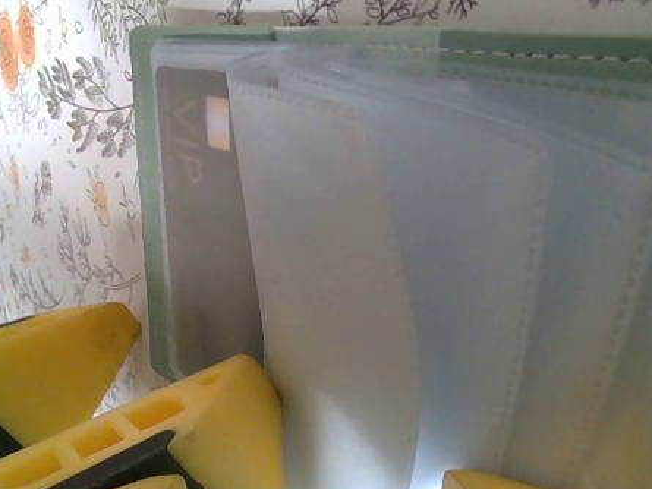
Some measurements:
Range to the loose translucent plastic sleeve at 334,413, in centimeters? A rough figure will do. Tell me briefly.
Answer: The range from the camera to the loose translucent plastic sleeve at 334,413 is 11 cm.
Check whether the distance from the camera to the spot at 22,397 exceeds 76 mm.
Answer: Yes.
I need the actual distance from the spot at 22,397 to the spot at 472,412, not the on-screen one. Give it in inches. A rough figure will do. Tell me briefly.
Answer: From the spot at 22,397 to the spot at 472,412 it is 6 in.
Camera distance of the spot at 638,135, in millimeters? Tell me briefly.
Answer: In this image, the depth of the spot at 638,135 is roughly 68 mm.
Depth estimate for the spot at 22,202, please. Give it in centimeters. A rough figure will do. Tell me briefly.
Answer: From where the picture was taken, the spot at 22,202 is about 32 cm away.
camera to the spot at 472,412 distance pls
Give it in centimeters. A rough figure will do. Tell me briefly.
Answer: Relative to the camera, the spot at 472,412 sits at a depth of 9 cm.
